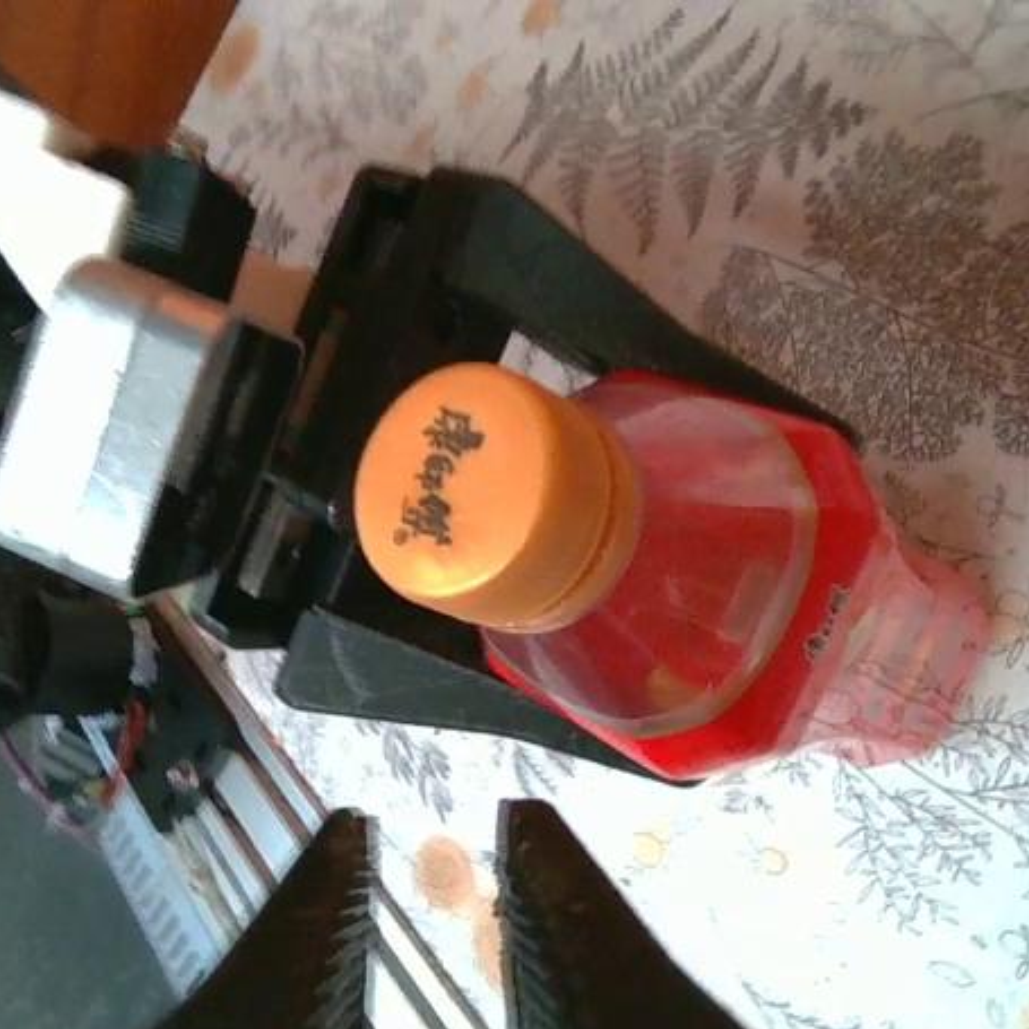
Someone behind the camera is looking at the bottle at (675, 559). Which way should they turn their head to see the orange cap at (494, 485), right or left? Left
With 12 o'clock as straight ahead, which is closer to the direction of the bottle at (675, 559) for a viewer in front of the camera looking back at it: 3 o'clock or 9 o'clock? 9 o'clock
